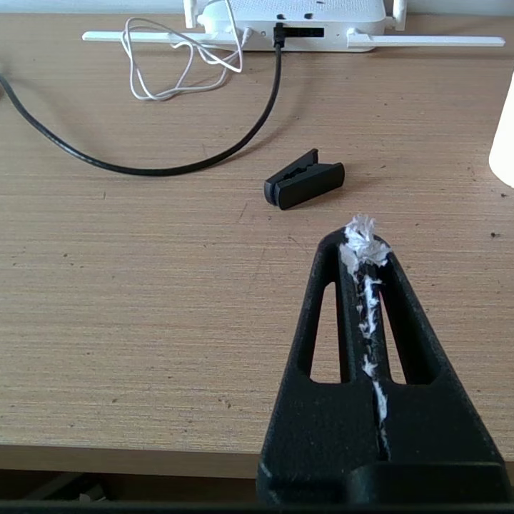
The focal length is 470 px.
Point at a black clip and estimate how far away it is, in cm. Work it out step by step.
Pixel: (303, 178)
Endpoints: (263, 195), (339, 162)
Size in pixels = √((339 − 263)² + (195 − 162)²) = 83 px
Physical size ≈ 6.4 cm
Distance from the camera = focal length × physical size / size in pixels = 470 × 6.4 / 83 = 36.2 cm
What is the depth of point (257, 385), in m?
0.264
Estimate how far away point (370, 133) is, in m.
0.425
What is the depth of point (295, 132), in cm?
42.6
